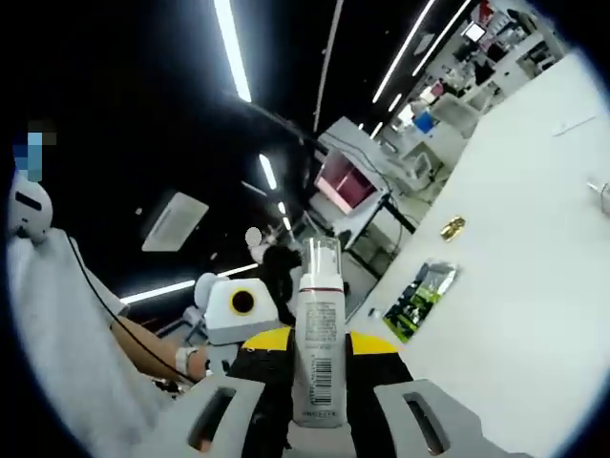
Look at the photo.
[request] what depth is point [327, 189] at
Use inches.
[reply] 35.9
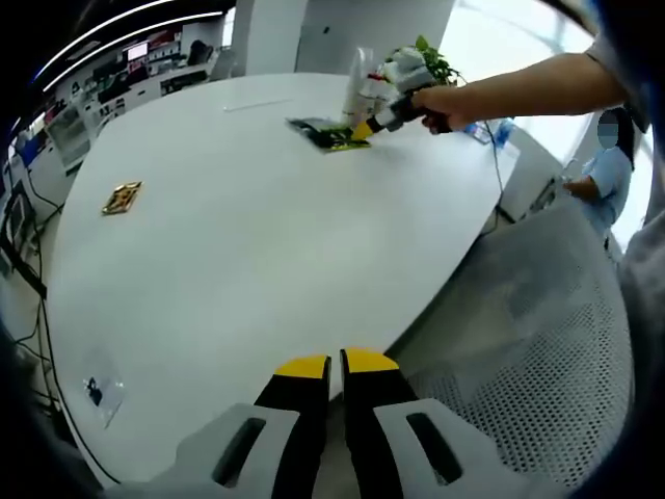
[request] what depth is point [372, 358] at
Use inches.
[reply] 3.7
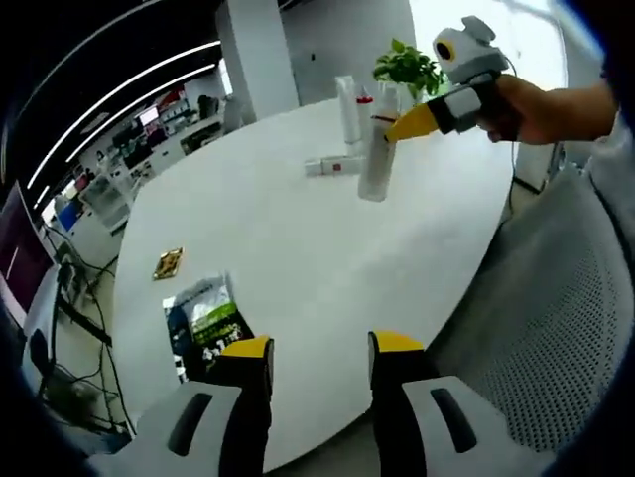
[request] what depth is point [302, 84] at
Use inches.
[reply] 113.7
